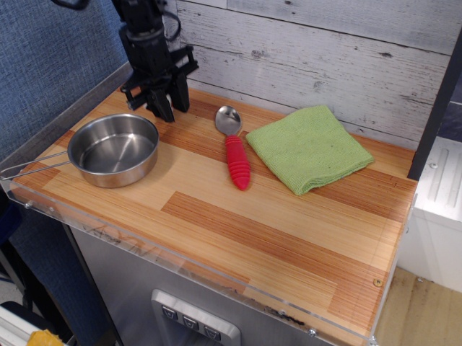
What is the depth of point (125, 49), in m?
0.485
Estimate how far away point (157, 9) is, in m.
0.443
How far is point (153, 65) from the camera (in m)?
0.469
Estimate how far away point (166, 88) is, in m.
0.503
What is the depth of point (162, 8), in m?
0.449
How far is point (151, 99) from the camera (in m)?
0.488
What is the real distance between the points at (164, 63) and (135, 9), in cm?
6.7
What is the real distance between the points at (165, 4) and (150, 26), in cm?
3.9
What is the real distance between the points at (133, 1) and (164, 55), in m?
0.066
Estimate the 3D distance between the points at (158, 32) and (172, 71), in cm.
6.3
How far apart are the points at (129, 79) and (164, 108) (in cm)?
5.0
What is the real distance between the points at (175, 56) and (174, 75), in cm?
2.1
